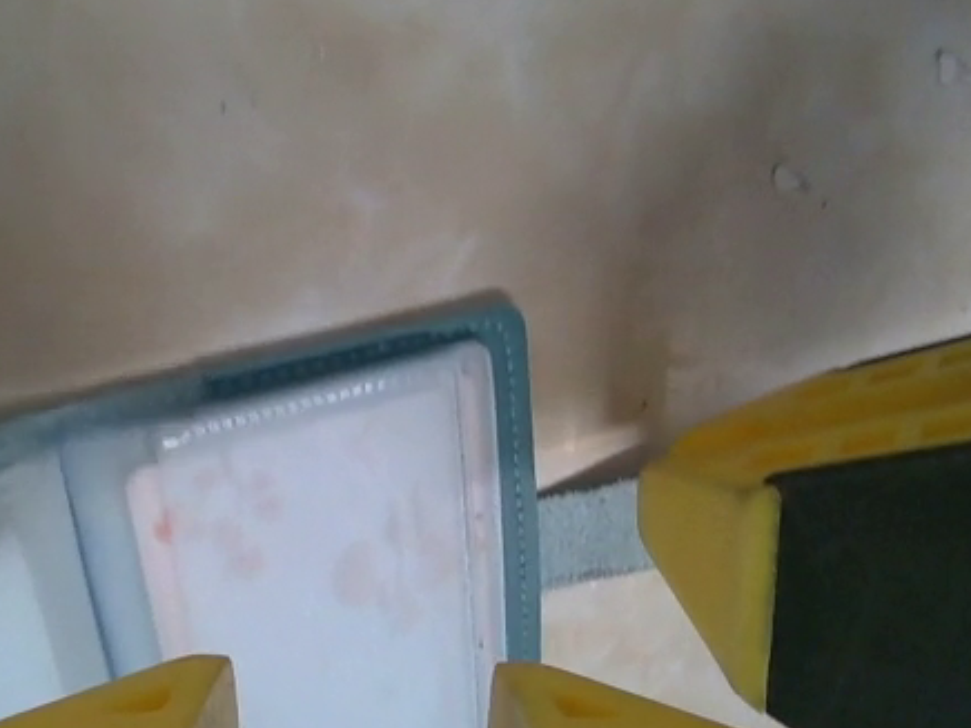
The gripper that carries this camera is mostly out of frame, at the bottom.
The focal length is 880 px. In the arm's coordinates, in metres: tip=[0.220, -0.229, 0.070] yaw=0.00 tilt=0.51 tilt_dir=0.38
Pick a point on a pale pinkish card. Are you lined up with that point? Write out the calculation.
Pale pinkish card: at (328, 620)
Going straight down, the gripper lands at: (222, 532)
Gap right in the picture ~ 0.018 m
Gap up in the picture ~ -0.020 m
Picture right, in the arm's axes = (cos(yaw), sin(yaw)) = (cos(0.00), sin(0.00)) = (1.000, 0.000)
Picture up, in the arm's axes = (-sin(yaw), cos(yaw)) = (0.000, 1.000)
Move = gap right * picture right + gap up * picture up = 0.018 * (1.000, 0.000) + (-0.020) * (0.000, 1.000) = (0.018, -0.020) m
New position = tip + move = (0.220, -0.229) + (0.018, -0.020) = (0.238, -0.249) m
Length of the move = sqrt(0.018**2 + (-0.020)**2) = 0.027 m
Lined up (within 0.02 m)? 0.027 >= 0.02, so no
